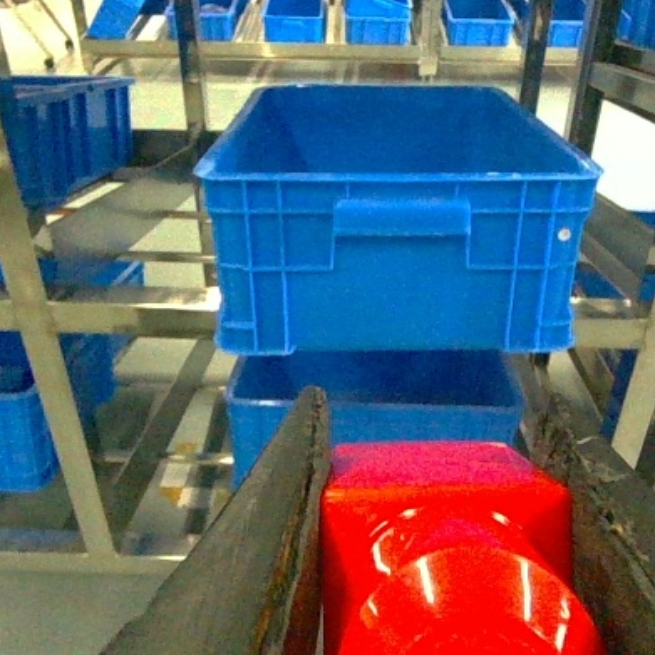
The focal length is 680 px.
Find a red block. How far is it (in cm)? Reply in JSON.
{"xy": [448, 541], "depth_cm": 7.3}
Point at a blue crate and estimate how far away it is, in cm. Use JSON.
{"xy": [438, 240], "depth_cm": 53.6}
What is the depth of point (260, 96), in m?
0.838
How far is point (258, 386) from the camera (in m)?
1.077
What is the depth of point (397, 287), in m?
0.556
